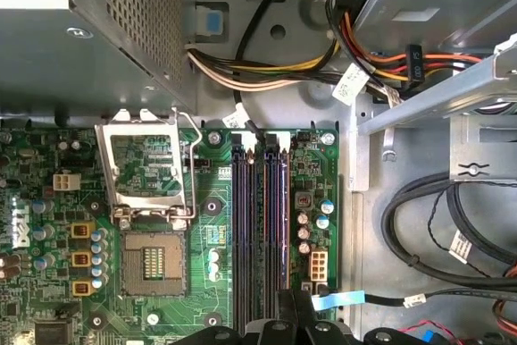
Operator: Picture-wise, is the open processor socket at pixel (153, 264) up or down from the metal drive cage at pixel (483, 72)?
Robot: down
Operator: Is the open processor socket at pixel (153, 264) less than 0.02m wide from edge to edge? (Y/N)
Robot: N
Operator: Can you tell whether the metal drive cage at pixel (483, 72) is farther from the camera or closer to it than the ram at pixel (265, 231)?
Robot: closer
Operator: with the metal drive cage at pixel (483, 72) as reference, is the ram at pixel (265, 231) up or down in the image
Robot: down
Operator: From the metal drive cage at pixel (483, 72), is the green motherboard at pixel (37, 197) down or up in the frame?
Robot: down
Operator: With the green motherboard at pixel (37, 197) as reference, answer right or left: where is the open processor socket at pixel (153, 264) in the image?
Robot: right
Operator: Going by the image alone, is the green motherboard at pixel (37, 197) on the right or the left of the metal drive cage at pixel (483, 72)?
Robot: left
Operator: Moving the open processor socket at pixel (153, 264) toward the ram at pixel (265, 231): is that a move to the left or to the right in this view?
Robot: right
